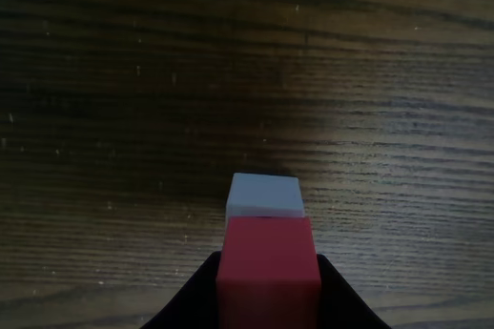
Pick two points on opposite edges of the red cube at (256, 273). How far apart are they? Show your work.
Real size ≈ 2.6 cm
Endpoints: (217, 273), (319, 273)
Size in pixels = 319 - 217 = 102 px
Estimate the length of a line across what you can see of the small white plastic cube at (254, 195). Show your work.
Real size ≈ 2.6 cm
Endpoints: (228, 198), (300, 192)
Size in pixels = sqrt((300 - 228)^2 + (198 - 192)^2) = 72 px
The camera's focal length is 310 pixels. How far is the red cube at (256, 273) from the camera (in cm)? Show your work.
Distance = focal length * real size / size in pixels = 310 * 2.6 / 102 = 7.9 cm
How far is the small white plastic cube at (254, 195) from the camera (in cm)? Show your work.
Distance = focal length * real size / size in pixels = 310 * 2.6 / 72 = 11.2 cm
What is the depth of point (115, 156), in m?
0.12
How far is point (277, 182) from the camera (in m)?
0.12
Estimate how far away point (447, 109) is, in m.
0.12
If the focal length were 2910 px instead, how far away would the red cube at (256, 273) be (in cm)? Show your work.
Distance = focal length * real size / size in pixels = 2910 * 2.6 / 102 = 74.2 cm
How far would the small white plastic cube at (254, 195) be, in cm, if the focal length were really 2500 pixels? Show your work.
Distance = focal length * real size / size in pixels = 2500 * 2.6 / 72 = 90.3 cm
